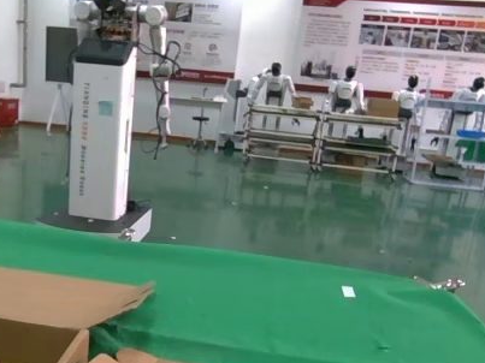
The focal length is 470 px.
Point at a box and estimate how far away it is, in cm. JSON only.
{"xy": [380, 108], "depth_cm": 554.8}
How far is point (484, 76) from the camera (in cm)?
577.6
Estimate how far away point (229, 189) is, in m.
4.64
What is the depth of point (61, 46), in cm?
648.9
